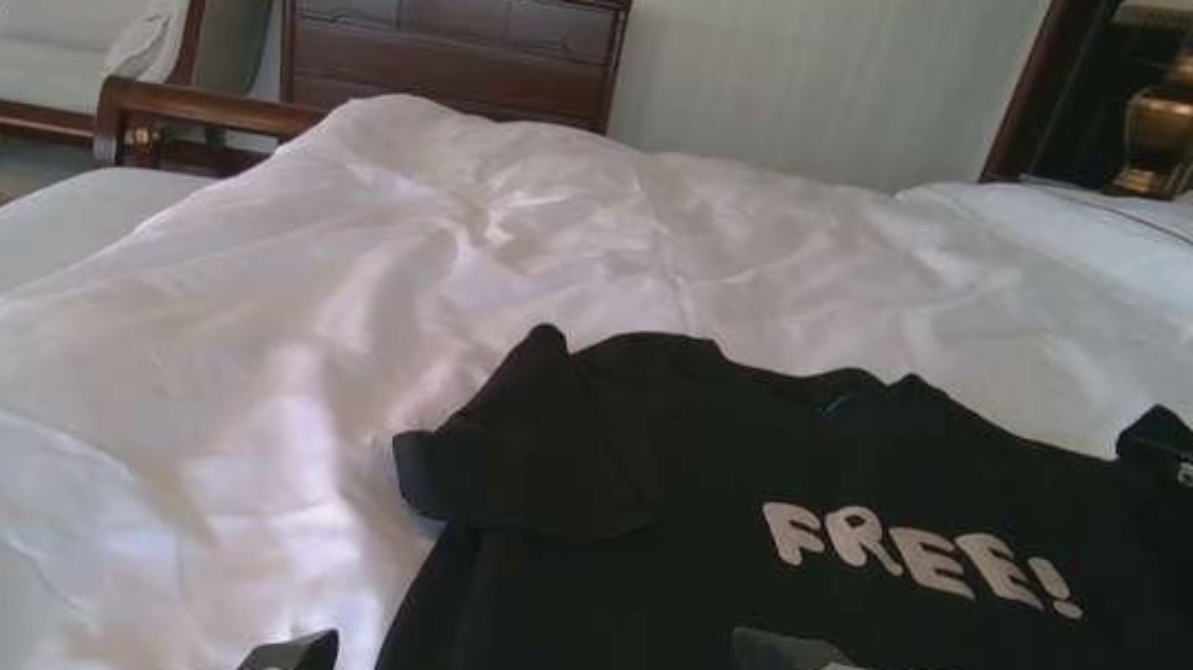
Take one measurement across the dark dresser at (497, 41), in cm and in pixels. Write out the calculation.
True size: about 112.7 cm
Edge pixels: (285, 23), (621, 53)
Size in pixels = sqrt((621 - 285)^2 + (53 - 23)^2) = 337 px
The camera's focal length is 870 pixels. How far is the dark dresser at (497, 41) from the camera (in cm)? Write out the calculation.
Distance from the camera = focal length * true size / size in pixels = 870 * 112.7 / 337 = 290.9 cm
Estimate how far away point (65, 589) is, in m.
0.331
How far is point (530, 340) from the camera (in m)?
0.572
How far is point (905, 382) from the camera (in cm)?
65.2
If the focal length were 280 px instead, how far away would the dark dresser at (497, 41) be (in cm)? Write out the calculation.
Distance from the camera = focal length * true size / size in pixels = 280 * 112.7 / 337 = 93.6 cm
